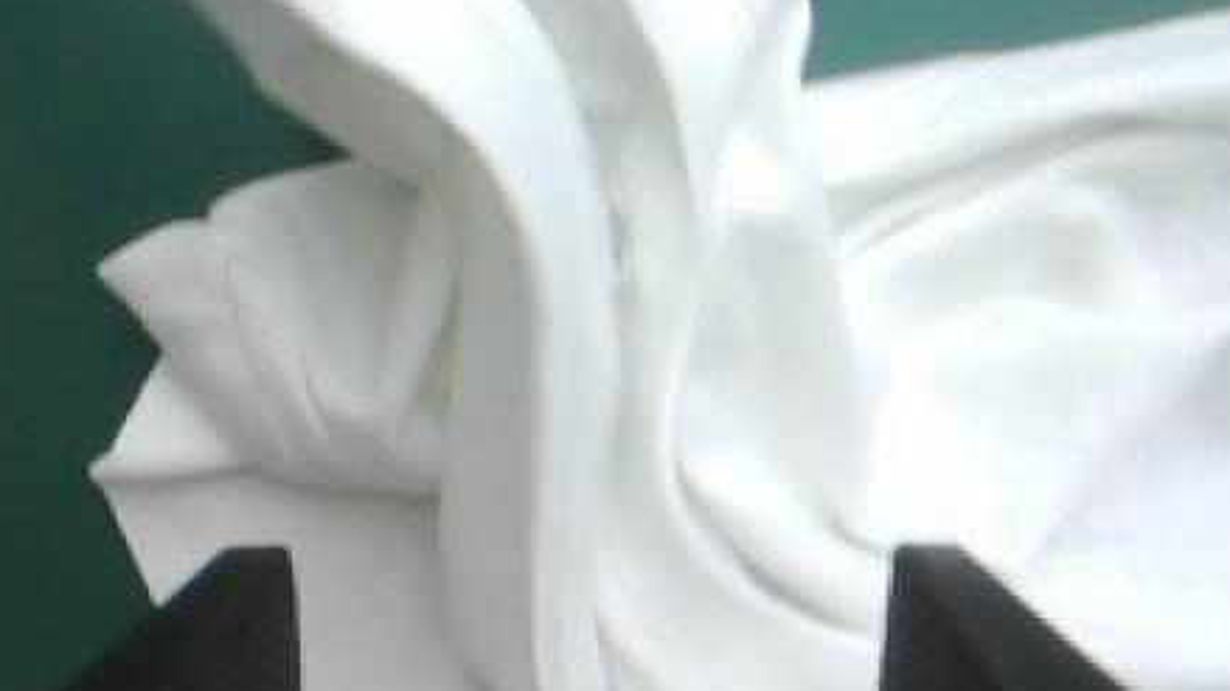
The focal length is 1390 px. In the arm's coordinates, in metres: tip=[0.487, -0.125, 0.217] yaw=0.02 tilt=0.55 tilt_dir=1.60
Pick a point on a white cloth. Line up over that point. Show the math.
White cloth: pixel (644, 518)
Spot straight below the gripper: (604, 592)
Gap right in the image ≈ 0.007 m
Gap up in the image ≈ 0.013 m
Image right, in the arm's axes = (cos(yaw), sin(yaw)) = (cos(0.02), sin(0.02)) = (1.000, 0.020)
Image up, in the arm's axes = (-sin(yaw), cos(yaw)) = (-0.020, 1.000)
Move = gap right · image right + gap up · image up = 0.007 · (1.000, 0.020) + 0.013 · (-0.020, 1.000) = (0.007, 0.013) m
New position = tip + move = (0.487, -0.125) + (0.007, 0.013) = (0.494, -0.112) m
Length of the move = √(0.007² + 0.013²) = 0.015 m
Lined up already (within 0.02 m)? 0.015 < 0.02, so yes
